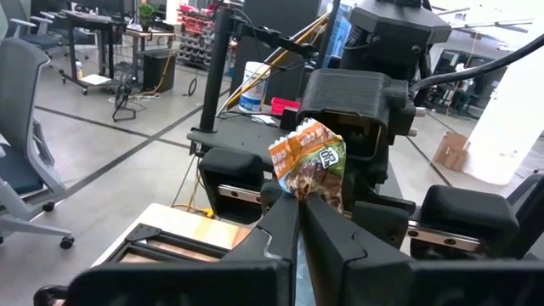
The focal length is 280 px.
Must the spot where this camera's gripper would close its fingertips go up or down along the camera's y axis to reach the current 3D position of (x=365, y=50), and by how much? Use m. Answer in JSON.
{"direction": "up", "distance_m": 0.091}

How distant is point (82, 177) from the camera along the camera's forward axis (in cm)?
208.9

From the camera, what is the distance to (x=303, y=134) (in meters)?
0.107

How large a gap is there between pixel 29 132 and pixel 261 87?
1037 mm

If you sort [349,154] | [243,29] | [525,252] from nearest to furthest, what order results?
1. [349,154]
2. [525,252]
3. [243,29]

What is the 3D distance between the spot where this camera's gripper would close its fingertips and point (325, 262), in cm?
4.0

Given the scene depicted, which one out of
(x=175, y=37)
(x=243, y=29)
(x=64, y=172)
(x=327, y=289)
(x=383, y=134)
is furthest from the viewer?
(x=175, y=37)

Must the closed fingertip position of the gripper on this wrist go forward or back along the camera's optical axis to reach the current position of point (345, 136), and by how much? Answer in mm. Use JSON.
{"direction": "forward", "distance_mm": 49}

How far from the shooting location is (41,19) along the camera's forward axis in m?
3.466

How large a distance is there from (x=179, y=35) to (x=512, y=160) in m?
5.038

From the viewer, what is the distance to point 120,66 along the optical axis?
3.871 metres

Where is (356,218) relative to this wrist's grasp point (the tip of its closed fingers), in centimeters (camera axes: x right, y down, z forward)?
(3.5, 1.5, 4.1)

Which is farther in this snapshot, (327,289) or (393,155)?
(393,155)

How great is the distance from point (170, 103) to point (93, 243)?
8.808 ft

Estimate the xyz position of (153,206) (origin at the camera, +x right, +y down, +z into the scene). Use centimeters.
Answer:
(-33.5, 14.0, 75.9)

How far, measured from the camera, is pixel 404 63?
7.10 inches

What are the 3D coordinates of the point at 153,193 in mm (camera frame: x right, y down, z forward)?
(-928, 290, 2103)

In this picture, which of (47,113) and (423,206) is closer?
(423,206)

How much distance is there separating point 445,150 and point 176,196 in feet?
11.804

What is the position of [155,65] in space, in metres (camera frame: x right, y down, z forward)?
(-1.711, -1.284, 3.923)

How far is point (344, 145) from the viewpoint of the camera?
0.357 ft

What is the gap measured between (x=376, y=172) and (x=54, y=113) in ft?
12.128

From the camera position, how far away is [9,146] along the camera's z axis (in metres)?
1.280

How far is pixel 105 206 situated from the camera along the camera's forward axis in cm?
186.4

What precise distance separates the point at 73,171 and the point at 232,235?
6.640 ft

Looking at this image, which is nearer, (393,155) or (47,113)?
(47,113)

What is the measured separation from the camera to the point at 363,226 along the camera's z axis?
0.494ft
